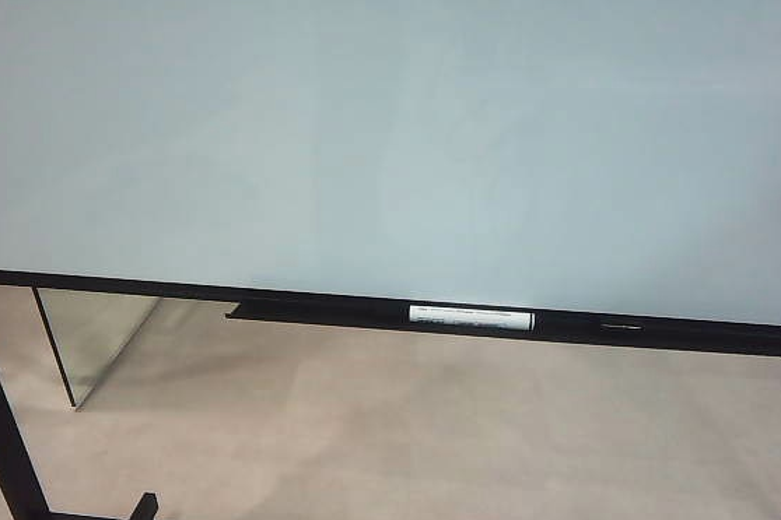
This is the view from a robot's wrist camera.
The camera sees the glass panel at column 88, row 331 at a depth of 1.69 m.
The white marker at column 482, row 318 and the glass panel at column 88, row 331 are 1.39 m apart.
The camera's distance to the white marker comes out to 0.56 m.
